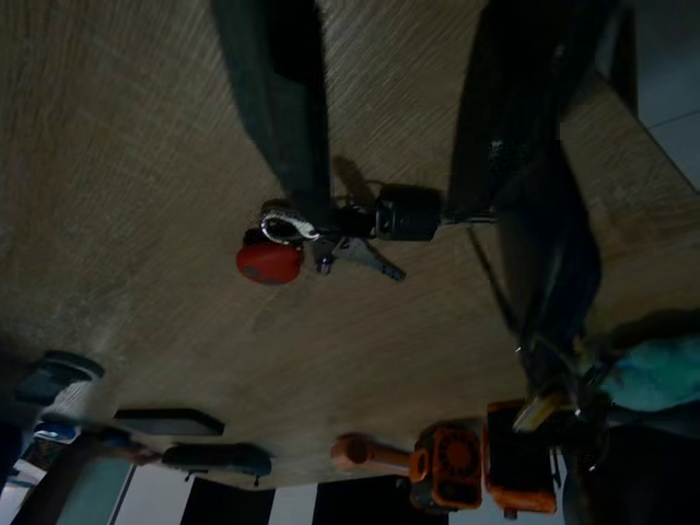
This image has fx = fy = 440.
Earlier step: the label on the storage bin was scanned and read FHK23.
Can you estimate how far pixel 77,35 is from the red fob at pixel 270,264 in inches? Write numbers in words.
six inches

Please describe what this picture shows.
The picture is a dim view of a wooden surface with a bunch of keys and a red fob near dark gripper fingers, while orange and black tools and other items lie along the far edge.

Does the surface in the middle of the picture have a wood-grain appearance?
Yes, the surface has a visible wood grain.

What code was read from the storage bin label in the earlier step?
FHK23

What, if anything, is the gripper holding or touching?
Possibly the bunch of keys; contact is unclear.

